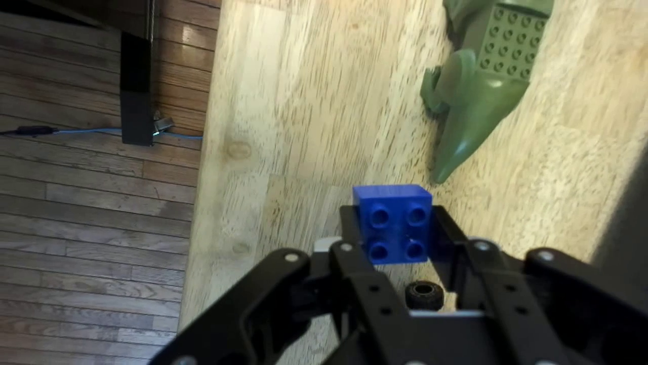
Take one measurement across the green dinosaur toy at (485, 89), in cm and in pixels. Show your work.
Actual size ≈ 6.3 cm
Edges: (425, 73), (521, 99)
Apparent size = √((521 − 425)² + (99 − 73)²) = 99 px
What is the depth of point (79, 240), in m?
1.16
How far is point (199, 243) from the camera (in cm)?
25.6
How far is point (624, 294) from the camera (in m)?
0.10
